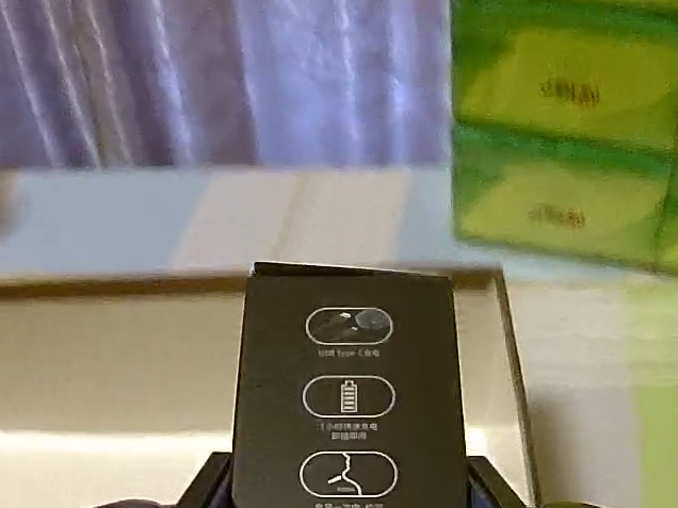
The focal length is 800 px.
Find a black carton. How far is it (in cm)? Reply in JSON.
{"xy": [351, 484], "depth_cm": 11.8}
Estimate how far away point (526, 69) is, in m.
0.42
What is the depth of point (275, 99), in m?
1.51
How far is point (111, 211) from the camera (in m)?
0.56
